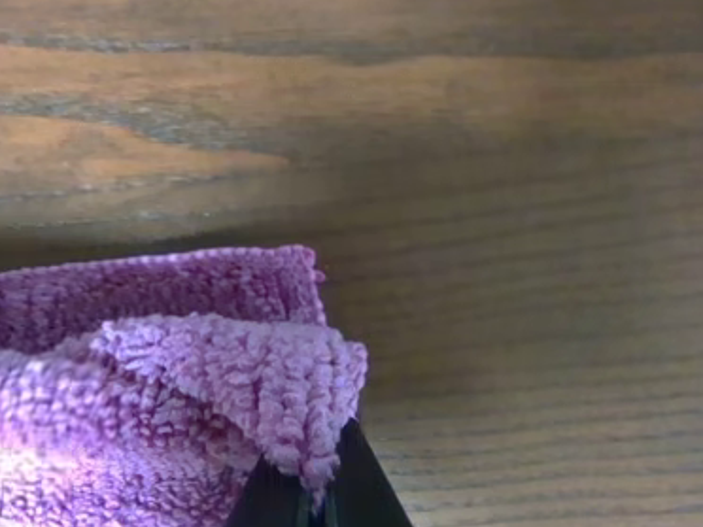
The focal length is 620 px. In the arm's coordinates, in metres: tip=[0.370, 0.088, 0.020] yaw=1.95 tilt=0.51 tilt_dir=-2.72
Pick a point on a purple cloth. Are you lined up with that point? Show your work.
Purple cloth: at (4, 429)
Spot straight below the gripper: (311, 423)
Gap right in the image ≈ -0.054 m
Gap up in the image ≈ 0.001 m
Image right, in the arm's axes = (cos(yaw), sin(yaw)) = (cos(1.95), sin(1.95)) = (-0.370, 0.929)
Image up, in the arm's axes = (-sin(yaw), cos(yaw)) = (-0.929, -0.370)
Move = gap right × image right + gap up × image up = -0.054 × (-0.370, 0.929) + 0.001 × (-0.929, -0.370) = (0.019, -0.051) m
Target = tip + move = (0.370, 0.088) + (0.019, -0.051) = (0.389, 0.037) m
Length of the move = √(0.019² + (-0.051)²) = 0.054 m
Lined up (within 0.02 m)? 0.054 ≥ 0.02, so no
